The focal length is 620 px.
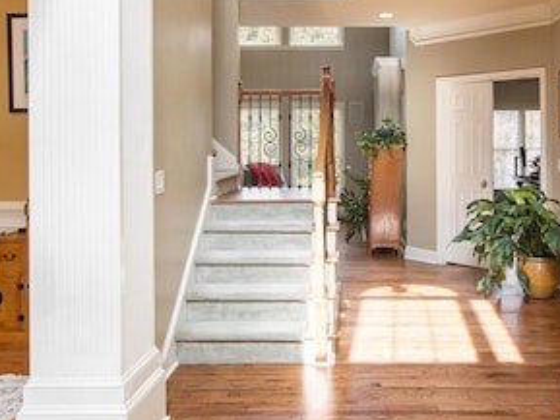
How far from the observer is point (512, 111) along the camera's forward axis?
9.12m

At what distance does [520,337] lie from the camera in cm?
419

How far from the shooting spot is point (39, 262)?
263 centimetres

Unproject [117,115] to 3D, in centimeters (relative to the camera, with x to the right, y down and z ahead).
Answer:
(-63, -38, 252)

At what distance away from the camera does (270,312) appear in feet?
13.3

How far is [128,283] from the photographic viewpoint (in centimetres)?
271

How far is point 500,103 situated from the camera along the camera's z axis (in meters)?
9.07

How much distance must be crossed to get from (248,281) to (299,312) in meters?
0.44

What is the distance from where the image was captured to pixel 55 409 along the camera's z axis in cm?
264

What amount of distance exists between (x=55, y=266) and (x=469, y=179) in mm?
5033

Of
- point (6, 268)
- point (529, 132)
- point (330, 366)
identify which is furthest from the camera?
point (529, 132)

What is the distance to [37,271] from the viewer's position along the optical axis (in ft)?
8.67

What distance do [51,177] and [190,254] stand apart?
1.61 metres

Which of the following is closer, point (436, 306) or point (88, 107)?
point (88, 107)

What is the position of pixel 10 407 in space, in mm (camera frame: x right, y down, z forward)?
(-1337, 985, 3404)

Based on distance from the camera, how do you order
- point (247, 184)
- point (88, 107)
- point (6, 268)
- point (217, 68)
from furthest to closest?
point (247, 184) → point (217, 68) → point (6, 268) → point (88, 107)

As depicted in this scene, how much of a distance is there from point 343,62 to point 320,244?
6881 mm

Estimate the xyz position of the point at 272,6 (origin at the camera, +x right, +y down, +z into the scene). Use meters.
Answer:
(-0.06, -1.94, 5.82)

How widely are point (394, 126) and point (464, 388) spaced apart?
4605 mm

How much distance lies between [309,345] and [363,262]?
3.31 metres

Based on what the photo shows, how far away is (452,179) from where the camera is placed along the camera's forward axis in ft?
22.1

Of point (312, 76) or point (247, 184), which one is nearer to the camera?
point (247, 184)
